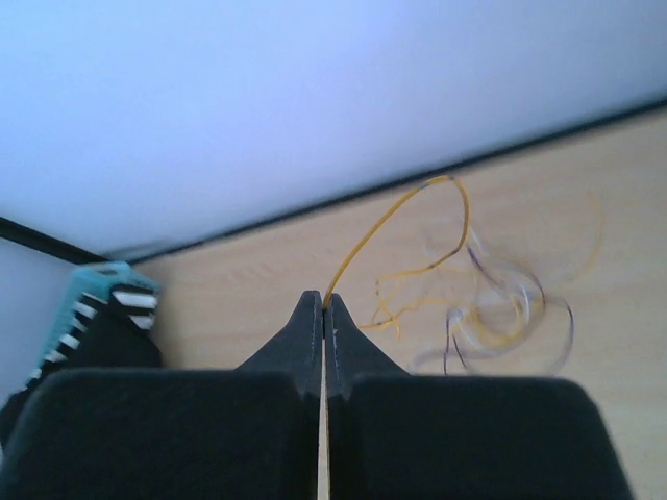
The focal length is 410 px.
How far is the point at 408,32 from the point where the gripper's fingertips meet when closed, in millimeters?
358

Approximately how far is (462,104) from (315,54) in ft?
0.614

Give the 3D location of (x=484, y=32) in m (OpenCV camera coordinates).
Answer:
(0.148, -0.219, 0.405)

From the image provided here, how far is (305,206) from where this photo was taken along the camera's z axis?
2.368 feet

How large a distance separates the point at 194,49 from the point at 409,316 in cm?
38.7

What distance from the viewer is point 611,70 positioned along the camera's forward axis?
0.440 metres

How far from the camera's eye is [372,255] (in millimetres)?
571

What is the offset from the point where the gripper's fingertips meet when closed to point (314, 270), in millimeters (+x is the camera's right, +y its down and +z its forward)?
(-27, 9, 469)

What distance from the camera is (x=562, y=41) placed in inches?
16.15

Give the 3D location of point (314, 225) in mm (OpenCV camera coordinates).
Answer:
(-35, -43, 655)

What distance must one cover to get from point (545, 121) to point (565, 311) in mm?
247

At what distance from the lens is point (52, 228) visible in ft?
2.836

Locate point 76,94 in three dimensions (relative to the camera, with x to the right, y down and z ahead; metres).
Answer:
(-0.319, -0.194, 0.497)

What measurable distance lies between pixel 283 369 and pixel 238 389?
0.041m

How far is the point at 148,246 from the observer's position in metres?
0.915

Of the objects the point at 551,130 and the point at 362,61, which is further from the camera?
the point at 551,130

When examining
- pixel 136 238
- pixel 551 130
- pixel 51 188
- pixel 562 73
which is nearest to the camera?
pixel 562 73

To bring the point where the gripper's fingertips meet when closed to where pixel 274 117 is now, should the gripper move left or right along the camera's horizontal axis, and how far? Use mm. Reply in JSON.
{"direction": "left", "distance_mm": 73}

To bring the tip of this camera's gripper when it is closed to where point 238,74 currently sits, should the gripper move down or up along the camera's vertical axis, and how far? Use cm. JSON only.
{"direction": "up", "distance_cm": 21.9}

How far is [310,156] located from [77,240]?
634 millimetres

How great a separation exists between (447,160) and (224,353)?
450 millimetres

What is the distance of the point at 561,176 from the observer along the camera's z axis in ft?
1.540

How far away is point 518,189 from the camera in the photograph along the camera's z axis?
0.492 meters

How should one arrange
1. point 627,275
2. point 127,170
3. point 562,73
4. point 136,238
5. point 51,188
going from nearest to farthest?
point 627,275 < point 562,73 < point 127,170 < point 51,188 < point 136,238

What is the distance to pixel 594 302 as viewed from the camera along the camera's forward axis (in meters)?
0.404

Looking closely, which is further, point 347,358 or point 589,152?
point 589,152

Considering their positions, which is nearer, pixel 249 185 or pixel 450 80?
pixel 450 80
